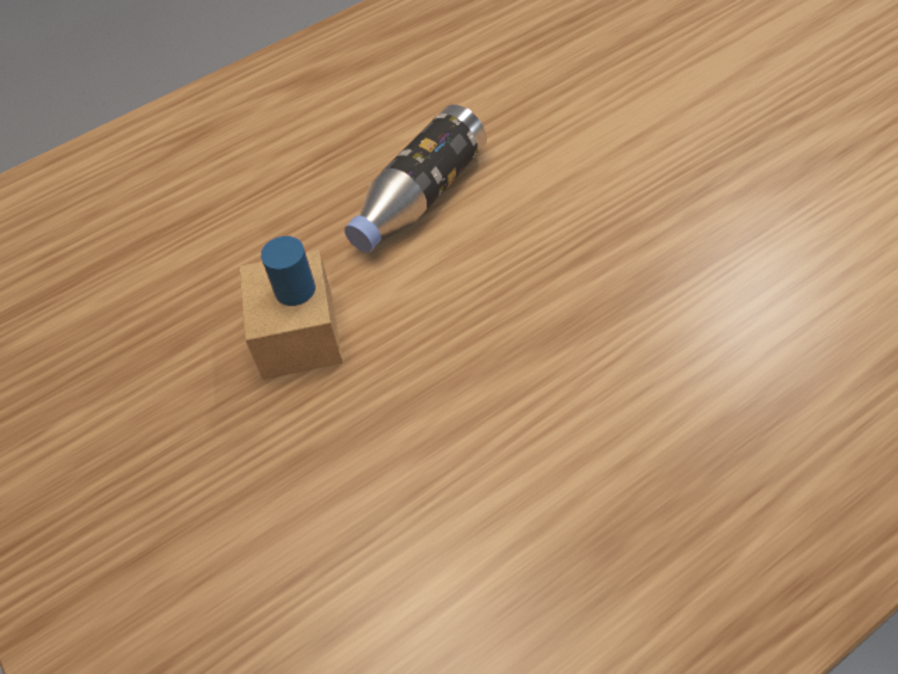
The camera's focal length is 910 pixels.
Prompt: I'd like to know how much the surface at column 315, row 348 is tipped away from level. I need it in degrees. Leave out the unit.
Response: 90

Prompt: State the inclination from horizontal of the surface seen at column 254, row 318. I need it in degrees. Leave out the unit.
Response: 0

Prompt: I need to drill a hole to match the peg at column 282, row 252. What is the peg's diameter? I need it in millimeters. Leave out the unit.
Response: 33

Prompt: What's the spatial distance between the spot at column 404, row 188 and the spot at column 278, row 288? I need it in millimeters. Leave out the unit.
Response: 157

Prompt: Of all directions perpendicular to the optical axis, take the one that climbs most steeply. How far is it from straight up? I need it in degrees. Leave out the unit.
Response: 53

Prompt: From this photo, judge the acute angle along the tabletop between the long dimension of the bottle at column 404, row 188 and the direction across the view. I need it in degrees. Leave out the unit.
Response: 55

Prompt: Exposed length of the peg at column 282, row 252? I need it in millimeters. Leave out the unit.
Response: 44

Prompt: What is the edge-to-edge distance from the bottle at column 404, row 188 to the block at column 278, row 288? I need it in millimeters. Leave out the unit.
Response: 44

